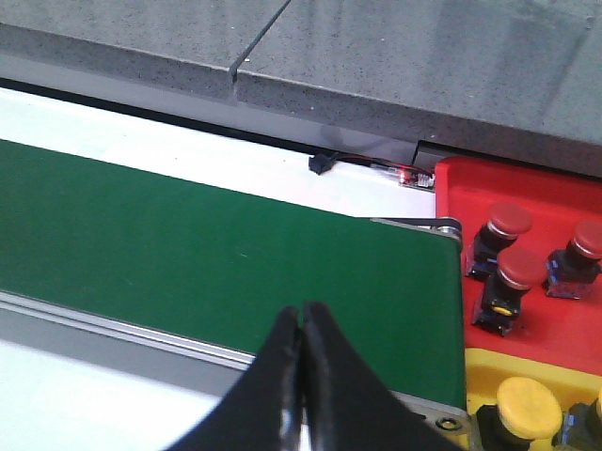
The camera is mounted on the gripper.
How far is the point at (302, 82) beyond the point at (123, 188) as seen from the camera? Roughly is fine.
112 millimetres.
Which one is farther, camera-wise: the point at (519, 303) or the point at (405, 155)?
The point at (405, 155).
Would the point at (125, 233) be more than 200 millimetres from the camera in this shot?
Yes.
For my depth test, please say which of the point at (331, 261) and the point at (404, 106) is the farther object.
The point at (404, 106).
